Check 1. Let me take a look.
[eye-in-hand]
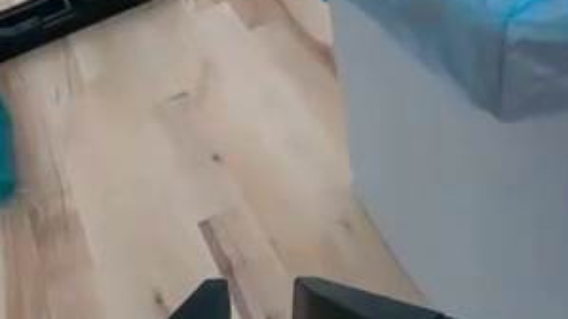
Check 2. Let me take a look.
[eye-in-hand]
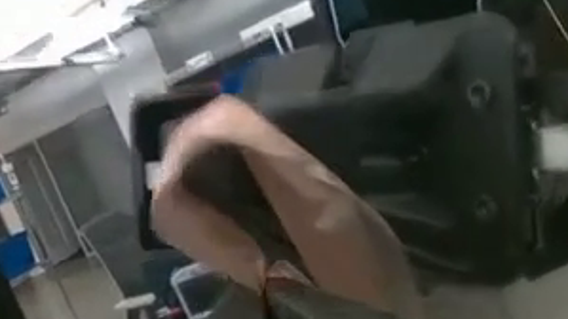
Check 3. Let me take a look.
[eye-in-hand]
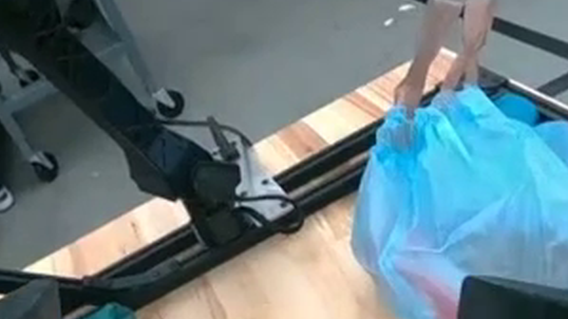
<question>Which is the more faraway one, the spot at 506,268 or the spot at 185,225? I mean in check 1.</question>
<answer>The spot at 185,225 is further.</answer>
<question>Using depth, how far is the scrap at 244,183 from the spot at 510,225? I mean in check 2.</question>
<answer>Just about 66 mm.</answer>
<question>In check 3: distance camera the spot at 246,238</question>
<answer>About 707 mm from the camera.</answer>
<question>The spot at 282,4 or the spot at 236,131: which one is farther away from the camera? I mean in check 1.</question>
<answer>The spot at 282,4 is deeper.</answer>
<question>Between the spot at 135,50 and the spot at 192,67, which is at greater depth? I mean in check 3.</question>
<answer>The spot at 192,67 is the farther one.</answer>
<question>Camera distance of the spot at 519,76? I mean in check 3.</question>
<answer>2151 mm or so.</answer>
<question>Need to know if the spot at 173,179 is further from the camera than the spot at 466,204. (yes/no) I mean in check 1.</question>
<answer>Yes.</answer>
